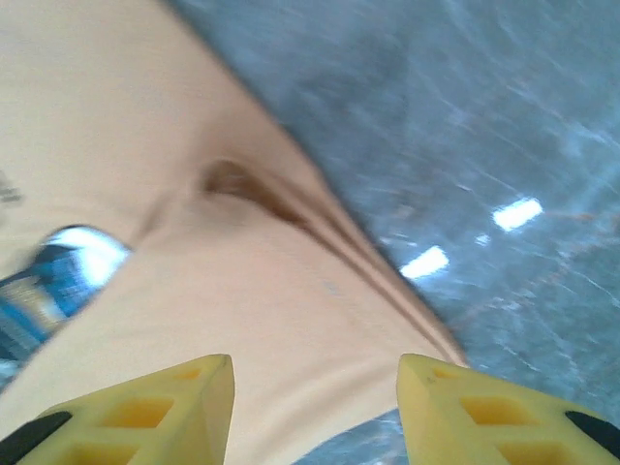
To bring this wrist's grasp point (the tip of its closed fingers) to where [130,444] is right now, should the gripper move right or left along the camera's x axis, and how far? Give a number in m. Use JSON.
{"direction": "left", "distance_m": 0.028}

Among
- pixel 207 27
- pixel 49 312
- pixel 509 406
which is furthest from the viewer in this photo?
pixel 49 312

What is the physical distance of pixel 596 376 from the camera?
5.70 inches

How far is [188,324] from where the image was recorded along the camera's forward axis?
0.157 metres

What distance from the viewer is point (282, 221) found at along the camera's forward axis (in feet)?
0.443

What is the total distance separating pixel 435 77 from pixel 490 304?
0.272 ft

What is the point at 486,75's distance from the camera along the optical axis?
0.111 m

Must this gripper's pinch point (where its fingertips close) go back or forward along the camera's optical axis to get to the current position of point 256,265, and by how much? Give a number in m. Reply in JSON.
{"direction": "forward", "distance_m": 0.050}

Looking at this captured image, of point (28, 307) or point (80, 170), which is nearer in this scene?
point (80, 170)

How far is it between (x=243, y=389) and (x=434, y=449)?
116 millimetres

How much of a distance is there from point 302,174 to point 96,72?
76 millimetres

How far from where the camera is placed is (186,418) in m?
0.062

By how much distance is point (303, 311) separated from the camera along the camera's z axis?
0.147 m

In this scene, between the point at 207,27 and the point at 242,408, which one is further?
the point at 242,408

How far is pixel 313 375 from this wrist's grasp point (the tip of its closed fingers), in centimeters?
7.1

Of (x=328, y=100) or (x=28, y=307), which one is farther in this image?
(x=28, y=307)

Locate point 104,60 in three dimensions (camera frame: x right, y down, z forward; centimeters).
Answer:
(-6.8, -5.5, 12.2)

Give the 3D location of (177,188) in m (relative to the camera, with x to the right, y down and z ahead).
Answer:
(-0.049, -0.015, 0.136)

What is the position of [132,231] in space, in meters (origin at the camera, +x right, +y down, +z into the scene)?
(-0.069, 0.001, 0.144)

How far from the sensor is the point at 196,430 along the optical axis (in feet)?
0.218

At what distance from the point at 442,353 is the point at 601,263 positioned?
0.207 ft

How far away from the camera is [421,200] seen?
12.7cm

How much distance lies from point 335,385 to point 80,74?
150mm

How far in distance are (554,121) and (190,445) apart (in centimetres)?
12.7

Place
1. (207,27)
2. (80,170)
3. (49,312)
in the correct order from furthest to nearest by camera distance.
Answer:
(49,312), (80,170), (207,27)

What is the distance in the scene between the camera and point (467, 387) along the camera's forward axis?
0.072m

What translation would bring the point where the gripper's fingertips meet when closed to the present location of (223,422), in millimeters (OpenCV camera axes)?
(-21, 9, -8)
